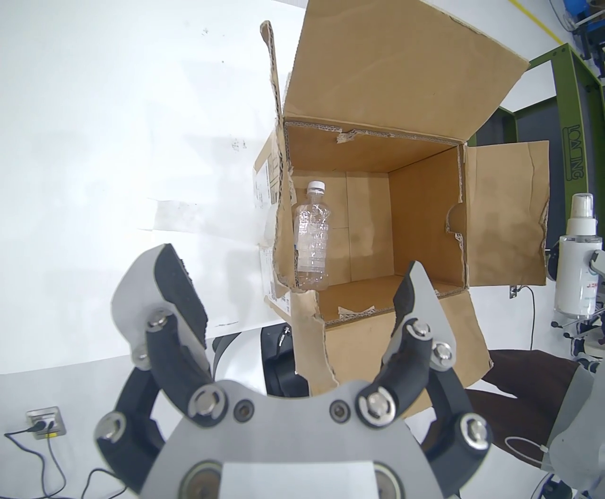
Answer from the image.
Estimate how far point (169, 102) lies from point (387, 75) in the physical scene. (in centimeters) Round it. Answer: 31 centimeters
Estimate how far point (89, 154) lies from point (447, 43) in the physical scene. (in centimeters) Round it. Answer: 45 centimeters
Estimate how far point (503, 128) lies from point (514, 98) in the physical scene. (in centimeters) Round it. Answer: 139 centimeters
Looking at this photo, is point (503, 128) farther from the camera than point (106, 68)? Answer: yes
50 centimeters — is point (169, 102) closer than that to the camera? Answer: yes
